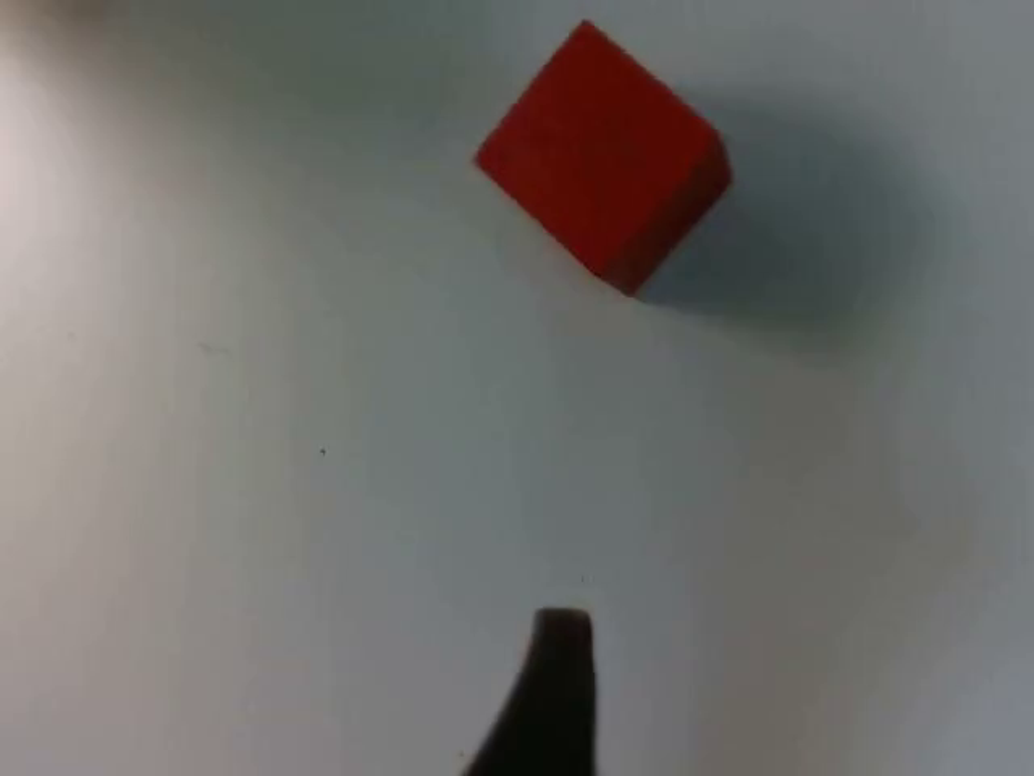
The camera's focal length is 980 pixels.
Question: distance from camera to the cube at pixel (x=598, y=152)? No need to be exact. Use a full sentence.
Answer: The cube at pixel (x=598, y=152) has a depth from the camera of 26 centimeters.

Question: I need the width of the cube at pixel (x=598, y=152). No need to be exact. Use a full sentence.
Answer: From the image, the width of the cube at pixel (x=598, y=152) is estimated at 6 centimeters.

